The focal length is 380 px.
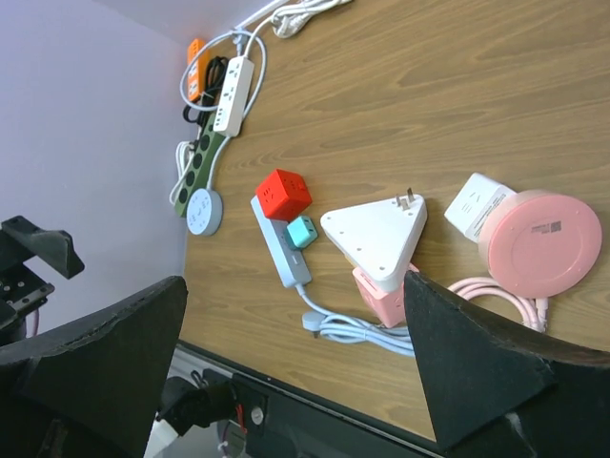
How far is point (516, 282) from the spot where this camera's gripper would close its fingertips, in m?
0.290

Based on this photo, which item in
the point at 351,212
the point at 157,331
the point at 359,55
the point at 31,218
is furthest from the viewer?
the point at 31,218

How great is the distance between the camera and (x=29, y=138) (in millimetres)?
713

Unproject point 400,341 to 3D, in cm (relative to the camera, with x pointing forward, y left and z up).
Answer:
(45.8, -11.5, -13.3)

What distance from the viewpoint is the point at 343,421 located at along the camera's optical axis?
0.531 meters

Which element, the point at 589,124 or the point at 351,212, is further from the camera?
the point at 351,212

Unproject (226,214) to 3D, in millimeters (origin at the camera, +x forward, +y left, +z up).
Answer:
(787, 168, 36)

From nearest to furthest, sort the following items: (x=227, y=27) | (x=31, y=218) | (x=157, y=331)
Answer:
(x=157, y=331) → (x=31, y=218) → (x=227, y=27)

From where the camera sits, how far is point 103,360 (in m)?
0.089

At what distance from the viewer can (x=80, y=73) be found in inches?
30.42

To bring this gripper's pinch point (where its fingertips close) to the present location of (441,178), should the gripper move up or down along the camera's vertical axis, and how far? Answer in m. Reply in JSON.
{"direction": "up", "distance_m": 0.085}

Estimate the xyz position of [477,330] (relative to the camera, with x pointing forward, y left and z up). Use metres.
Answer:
(0.086, -0.039, -0.023)

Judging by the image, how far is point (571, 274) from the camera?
1.130 feet

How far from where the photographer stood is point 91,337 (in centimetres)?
8.5

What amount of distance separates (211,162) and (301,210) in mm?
307

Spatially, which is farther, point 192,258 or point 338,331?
point 192,258

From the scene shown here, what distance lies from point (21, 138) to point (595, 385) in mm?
896

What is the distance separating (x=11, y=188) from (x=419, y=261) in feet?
2.419

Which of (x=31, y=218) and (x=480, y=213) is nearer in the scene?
(x=480, y=213)

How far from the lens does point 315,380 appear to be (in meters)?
0.575

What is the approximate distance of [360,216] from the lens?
47.6 centimetres

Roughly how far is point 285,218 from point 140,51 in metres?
0.576

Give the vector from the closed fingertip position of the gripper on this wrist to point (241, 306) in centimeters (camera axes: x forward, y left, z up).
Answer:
(56.8, 11.9, -12.3)

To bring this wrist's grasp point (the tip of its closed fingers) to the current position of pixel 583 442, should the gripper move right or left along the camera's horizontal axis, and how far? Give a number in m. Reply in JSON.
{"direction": "right", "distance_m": 0.047}

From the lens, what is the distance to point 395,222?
1.456ft

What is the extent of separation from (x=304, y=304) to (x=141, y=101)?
0.617 m

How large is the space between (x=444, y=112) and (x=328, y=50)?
26.1 cm
